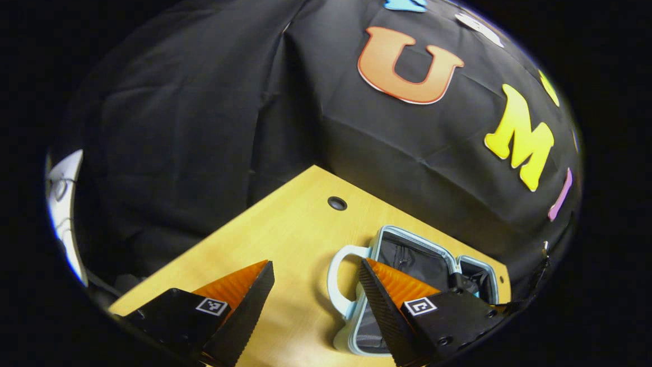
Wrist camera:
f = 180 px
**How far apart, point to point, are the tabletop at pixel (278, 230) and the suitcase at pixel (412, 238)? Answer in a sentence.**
The tabletop at pixel (278, 230) and the suitcase at pixel (412, 238) sit about 25.7 centimetres from each other.

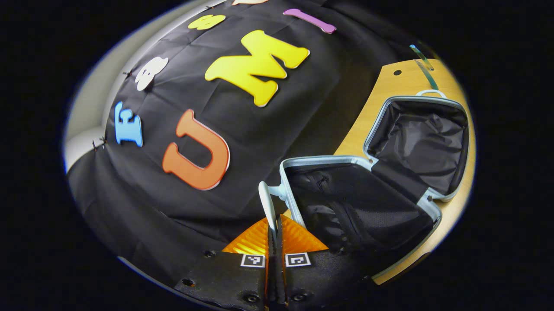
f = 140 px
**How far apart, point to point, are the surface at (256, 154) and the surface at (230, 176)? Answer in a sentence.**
The surface at (256, 154) and the surface at (230, 176) sit about 13.2 centimetres from each other.

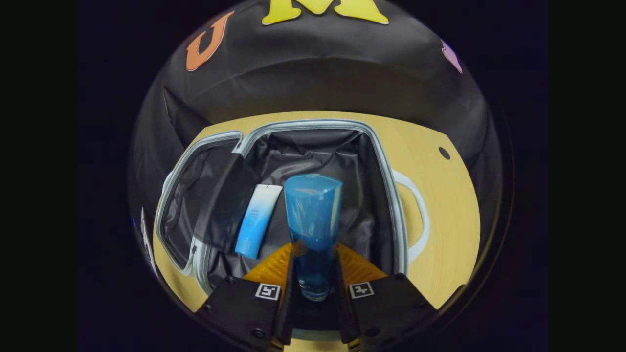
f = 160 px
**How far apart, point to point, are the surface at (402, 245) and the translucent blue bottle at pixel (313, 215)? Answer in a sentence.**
The surface at (402, 245) and the translucent blue bottle at pixel (313, 215) sit about 12.5 centimetres from each other.

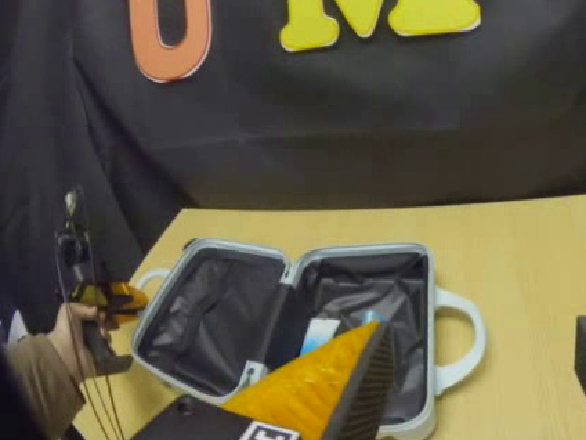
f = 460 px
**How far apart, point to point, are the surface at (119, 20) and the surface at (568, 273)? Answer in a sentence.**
The surface at (119, 20) and the surface at (568, 273) sit about 106.5 centimetres from each other.

